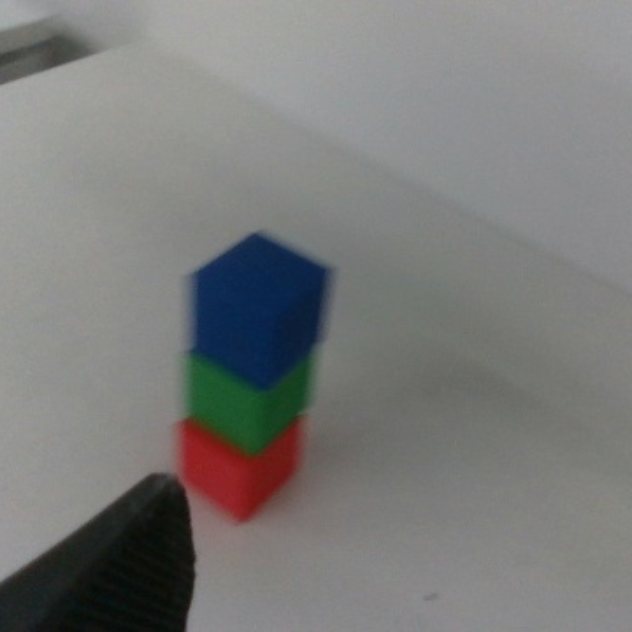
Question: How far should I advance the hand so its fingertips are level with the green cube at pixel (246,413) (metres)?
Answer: That'd be 0.255m.

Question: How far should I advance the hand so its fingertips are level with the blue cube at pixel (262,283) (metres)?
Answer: That'd be 0.260m.

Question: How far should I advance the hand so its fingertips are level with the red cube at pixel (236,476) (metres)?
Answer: That'd be 0.268m.

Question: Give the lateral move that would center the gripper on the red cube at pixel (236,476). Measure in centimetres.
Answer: From here, 8.8cm left.

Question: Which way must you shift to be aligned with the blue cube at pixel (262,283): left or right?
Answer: It's left for the blue cube at pixel (262,283).

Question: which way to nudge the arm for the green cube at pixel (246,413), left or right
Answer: I'm going with left.

